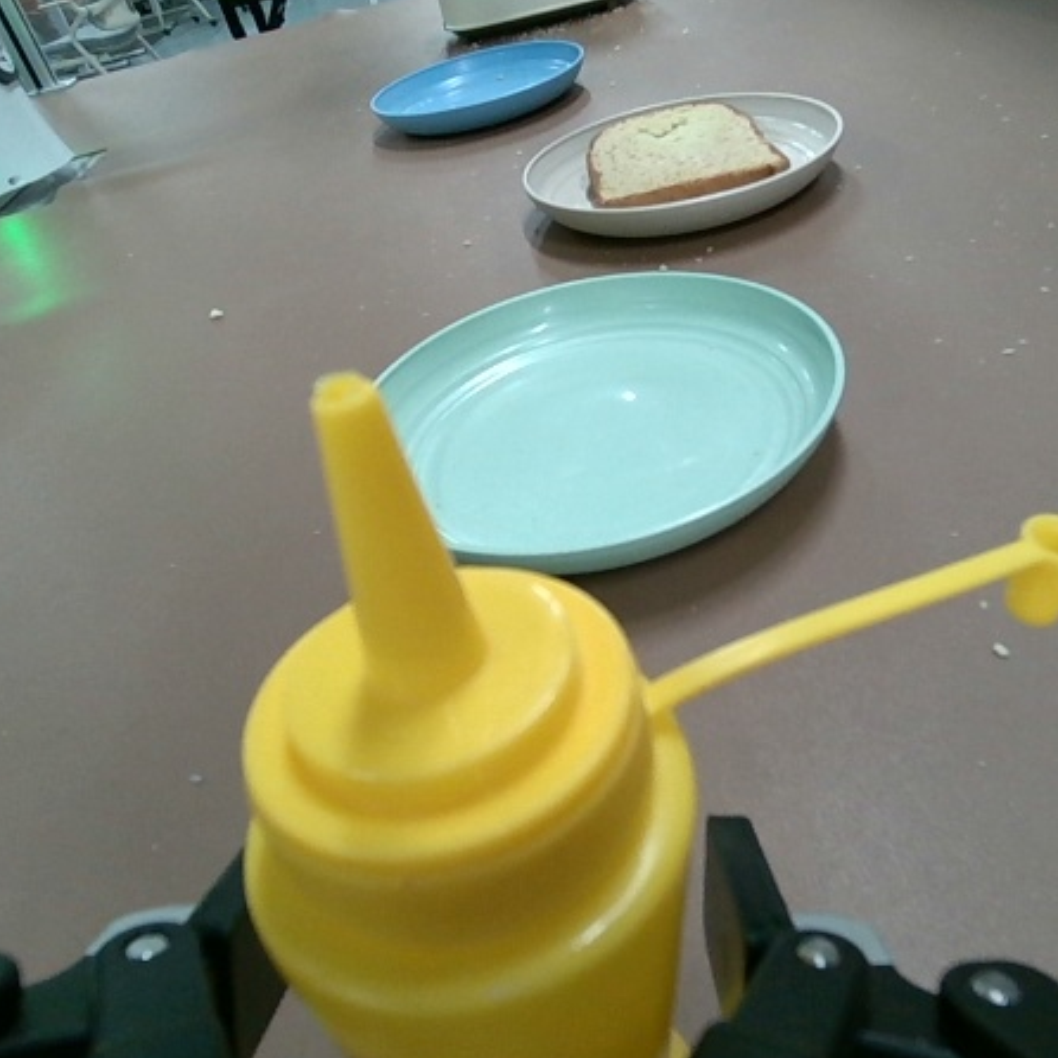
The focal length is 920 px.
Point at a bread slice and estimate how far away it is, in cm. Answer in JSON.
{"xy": [672, 153], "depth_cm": 57.3}
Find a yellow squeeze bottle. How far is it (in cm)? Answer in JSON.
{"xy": [470, 781], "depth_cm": 8.1}
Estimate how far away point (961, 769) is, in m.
0.232
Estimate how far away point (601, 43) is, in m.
0.949
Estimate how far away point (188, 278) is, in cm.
63.7
